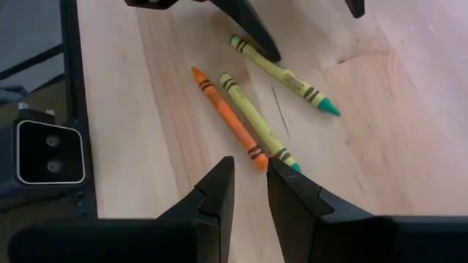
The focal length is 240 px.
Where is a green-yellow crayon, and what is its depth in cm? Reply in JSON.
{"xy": [283, 74], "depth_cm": 15.9}
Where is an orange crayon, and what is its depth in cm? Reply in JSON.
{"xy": [251, 145], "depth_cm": 15.4}
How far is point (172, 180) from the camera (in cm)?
16.7
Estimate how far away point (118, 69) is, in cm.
20.5
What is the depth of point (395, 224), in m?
0.037
